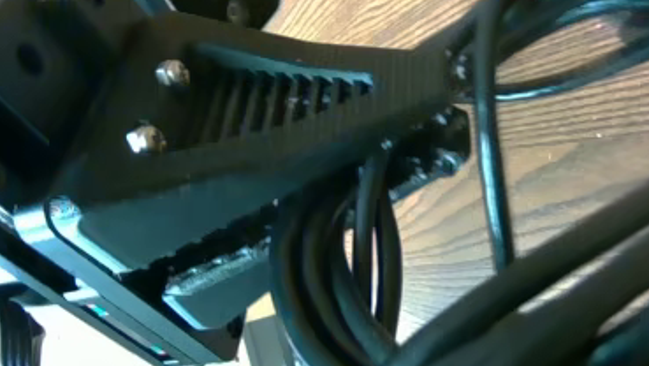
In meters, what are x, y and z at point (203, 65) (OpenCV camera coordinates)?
(-0.028, -0.027, 0.136)

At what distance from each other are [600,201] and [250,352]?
12.168 feet

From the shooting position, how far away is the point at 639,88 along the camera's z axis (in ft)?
0.65

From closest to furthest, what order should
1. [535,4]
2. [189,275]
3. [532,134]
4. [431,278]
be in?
[535,4], [189,275], [532,134], [431,278]

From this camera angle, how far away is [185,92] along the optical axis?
0.13 metres

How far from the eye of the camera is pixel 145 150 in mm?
116

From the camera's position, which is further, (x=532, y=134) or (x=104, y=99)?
(x=532, y=134)

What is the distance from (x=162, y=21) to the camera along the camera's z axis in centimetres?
14.3

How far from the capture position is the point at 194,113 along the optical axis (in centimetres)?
12.8

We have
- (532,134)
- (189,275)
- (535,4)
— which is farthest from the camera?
(532,134)

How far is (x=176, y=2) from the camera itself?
0.578 ft

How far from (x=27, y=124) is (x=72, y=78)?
18 millimetres

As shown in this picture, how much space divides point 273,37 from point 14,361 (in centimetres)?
10.7

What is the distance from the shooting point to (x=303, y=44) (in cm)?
13.3

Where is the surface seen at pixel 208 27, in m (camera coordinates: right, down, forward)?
(-0.027, -0.037, 0.141)

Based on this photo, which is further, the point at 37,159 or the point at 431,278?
the point at 431,278

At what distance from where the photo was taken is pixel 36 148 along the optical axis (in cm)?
12.0

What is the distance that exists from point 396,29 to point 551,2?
26.7 centimetres

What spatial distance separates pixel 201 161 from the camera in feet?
0.37

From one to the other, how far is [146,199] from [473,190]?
240mm

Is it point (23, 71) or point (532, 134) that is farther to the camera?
point (532, 134)

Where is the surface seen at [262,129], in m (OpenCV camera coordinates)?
(-0.013, -0.011, 0.121)

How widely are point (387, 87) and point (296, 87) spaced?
0.070 ft
